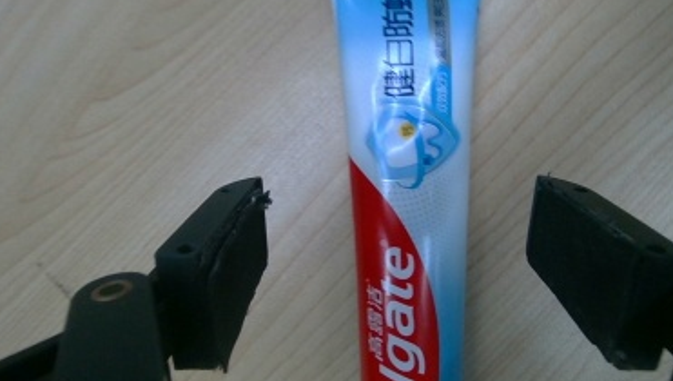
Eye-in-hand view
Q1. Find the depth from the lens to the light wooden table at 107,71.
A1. Around 17 cm.

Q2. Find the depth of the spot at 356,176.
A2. Around 14 cm.

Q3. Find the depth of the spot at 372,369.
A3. Around 14 cm.

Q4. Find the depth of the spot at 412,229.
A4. Around 13 cm.

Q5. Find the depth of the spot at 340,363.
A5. Around 17 cm.

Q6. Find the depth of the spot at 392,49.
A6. Around 13 cm.

